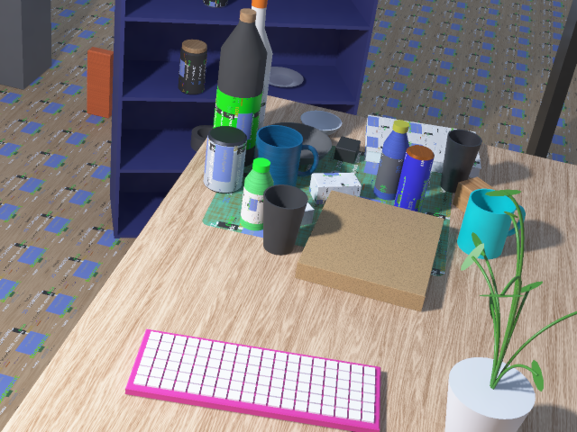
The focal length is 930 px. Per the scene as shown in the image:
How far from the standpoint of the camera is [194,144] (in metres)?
3.057

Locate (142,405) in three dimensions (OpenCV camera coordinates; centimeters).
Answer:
(-20.1, 26.3, 129.0)

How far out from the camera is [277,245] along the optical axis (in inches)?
63.42

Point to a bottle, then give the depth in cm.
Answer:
[255, 194], 163.7 cm

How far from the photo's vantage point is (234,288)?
1533 mm

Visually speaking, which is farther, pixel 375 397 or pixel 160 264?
pixel 160 264

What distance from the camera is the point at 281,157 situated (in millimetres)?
1746

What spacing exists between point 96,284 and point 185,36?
83.7cm

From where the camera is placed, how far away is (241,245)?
1636 millimetres

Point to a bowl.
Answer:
(322, 121)

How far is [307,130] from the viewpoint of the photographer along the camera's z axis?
1963mm

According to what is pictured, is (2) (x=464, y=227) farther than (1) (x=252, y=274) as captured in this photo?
Yes

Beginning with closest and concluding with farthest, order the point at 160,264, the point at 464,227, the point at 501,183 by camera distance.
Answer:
the point at 160,264 < the point at 464,227 < the point at 501,183

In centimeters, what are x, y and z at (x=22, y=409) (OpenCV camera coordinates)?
(-35.9, 26.1, 125.7)

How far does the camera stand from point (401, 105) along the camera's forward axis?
163.50 inches

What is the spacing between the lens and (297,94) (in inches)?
115.72

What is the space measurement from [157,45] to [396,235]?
156.2cm

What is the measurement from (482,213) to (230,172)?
18.41 inches

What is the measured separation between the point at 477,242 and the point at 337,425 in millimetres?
320
